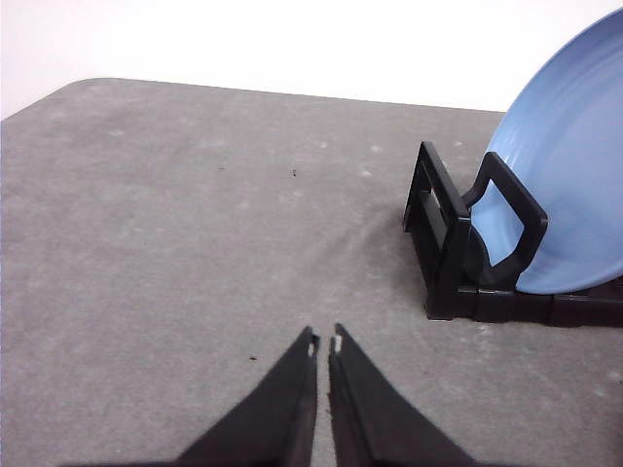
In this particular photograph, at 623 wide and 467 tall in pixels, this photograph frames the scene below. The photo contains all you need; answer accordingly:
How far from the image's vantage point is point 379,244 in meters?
0.368

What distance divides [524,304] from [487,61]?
503mm

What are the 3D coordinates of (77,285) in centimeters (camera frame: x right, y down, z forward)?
(-16.5, 3.5, 29.8)

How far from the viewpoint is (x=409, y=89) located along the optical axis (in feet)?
2.307

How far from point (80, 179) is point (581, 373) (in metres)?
0.439

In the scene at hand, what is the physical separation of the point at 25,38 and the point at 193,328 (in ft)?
2.207

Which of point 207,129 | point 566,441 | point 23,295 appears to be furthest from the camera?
point 207,129

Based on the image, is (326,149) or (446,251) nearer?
(446,251)

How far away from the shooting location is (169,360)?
0.825ft

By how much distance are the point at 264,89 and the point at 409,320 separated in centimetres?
53.3

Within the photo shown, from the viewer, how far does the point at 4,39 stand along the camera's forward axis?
2.265ft

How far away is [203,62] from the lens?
69.6 centimetres

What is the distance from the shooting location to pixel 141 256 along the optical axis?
32.9 cm

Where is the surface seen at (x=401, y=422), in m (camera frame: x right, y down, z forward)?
(0.014, 0.033, 0.078)

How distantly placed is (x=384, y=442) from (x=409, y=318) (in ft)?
0.754

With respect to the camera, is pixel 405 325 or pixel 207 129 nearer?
pixel 405 325

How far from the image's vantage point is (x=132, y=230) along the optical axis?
35.8 cm

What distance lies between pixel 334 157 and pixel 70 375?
1.160ft

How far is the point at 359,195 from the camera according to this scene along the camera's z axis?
44.0 cm

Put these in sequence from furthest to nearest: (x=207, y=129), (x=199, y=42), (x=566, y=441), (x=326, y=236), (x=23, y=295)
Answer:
(x=199, y=42) > (x=207, y=129) > (x=326, y=236) > (x=23, y=295) > (x=566, y=441)

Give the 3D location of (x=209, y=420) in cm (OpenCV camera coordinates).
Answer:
(-5.7, 9.4, 22.2)

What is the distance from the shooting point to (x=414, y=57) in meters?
0.677

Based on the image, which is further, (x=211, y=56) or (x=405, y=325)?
(x=211, y=56)
